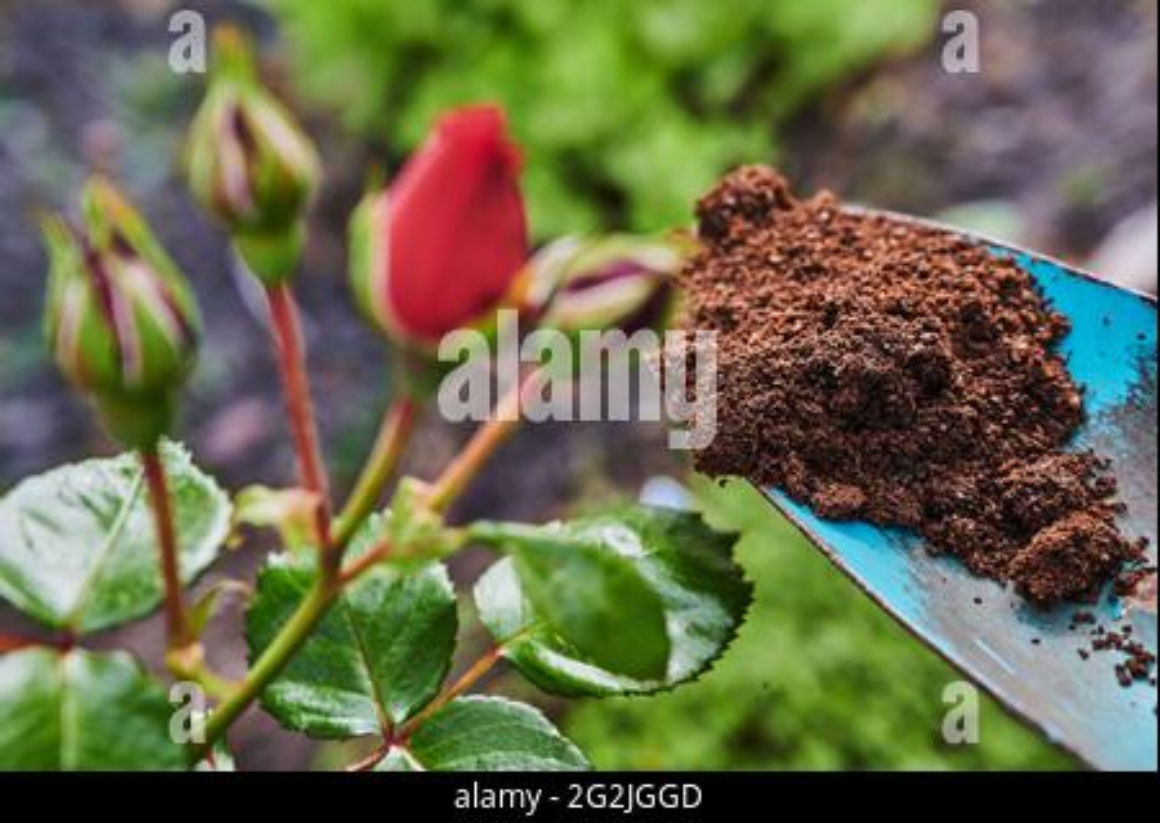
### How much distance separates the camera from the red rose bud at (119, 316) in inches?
11.6

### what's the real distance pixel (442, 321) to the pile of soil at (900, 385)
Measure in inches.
5.2

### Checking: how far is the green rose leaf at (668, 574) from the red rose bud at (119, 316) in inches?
4.3

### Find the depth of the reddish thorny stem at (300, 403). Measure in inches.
12.4

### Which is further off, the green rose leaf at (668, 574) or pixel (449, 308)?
green rose leaf at (668, 574)

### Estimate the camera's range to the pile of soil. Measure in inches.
16.0

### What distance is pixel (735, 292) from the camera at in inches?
16.4

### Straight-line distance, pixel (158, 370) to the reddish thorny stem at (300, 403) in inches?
0.9

